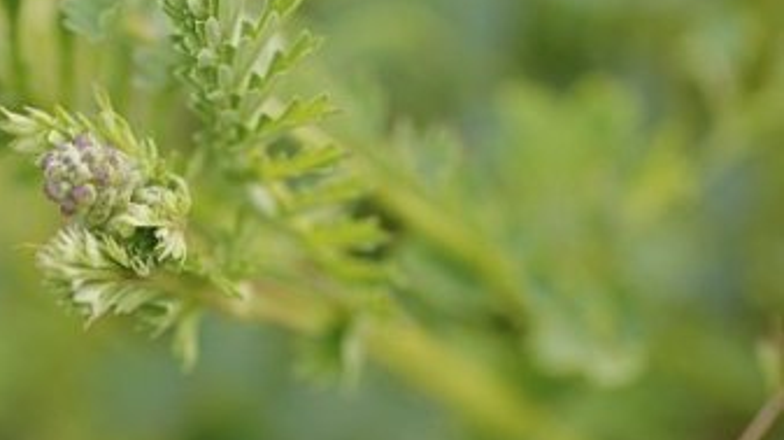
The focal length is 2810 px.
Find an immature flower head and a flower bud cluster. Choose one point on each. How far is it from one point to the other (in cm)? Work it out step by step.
Immature flower head: pixel (89, 180), depth ≈ 22.6 cm
Flower bud cluster: pixel (117, 199), depth ≈ 22.8 cm
Offset across the image ≈ 0.3 cm
Depth offset = 22.8 − 22.6 = 0.2 cm
Total distance = √(offset across the image² + depth offset²) = √(0.3² + 0.2²) = 0.4 cm
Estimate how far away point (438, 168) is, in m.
0.301
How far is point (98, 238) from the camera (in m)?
0.231
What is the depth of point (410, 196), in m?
0.305
